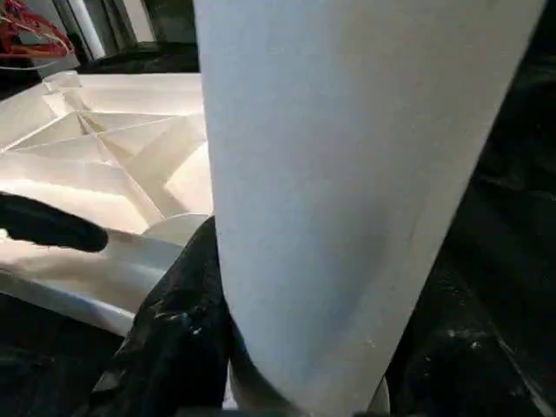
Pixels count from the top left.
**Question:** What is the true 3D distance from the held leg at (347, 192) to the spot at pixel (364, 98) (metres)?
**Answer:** My estimate is 0.013 metres.

